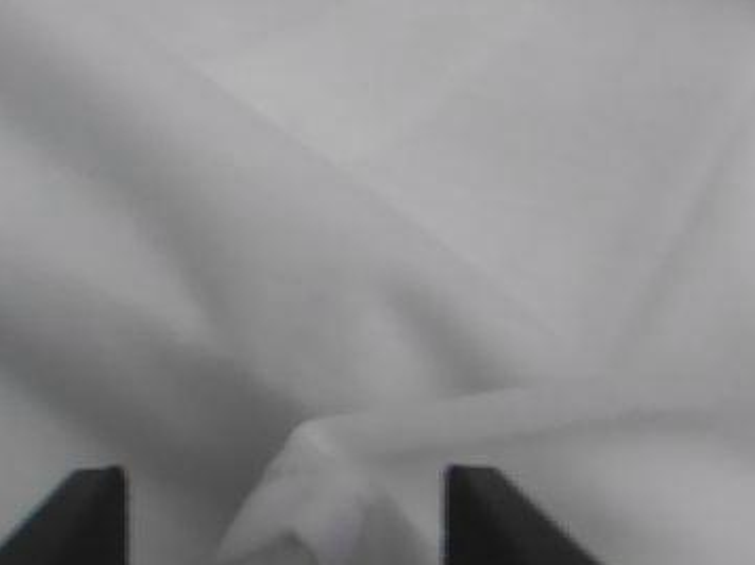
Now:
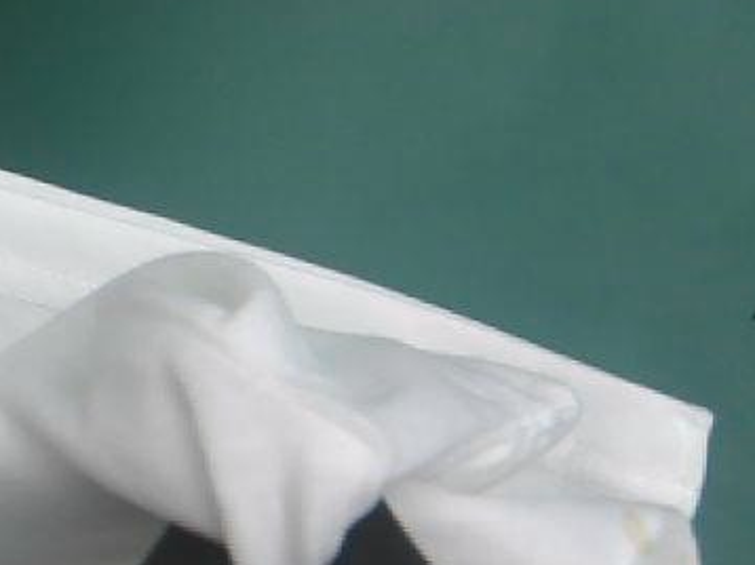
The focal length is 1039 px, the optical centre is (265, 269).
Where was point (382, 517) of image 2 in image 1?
on the gripper
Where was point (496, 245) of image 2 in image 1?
out of view
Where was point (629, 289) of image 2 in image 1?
out of view
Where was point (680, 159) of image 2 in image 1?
out of view
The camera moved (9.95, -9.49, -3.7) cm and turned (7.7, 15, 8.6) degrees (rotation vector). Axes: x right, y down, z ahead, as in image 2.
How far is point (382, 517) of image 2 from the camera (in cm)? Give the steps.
Same point in image 1: it moves with the camera, so can't triangulate
Depth by eye ≈ 10.4 cm
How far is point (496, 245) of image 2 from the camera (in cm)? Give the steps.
Same point in image 1: out of view, so can't triangulate
Depth by eye ≈ 21.7 cm
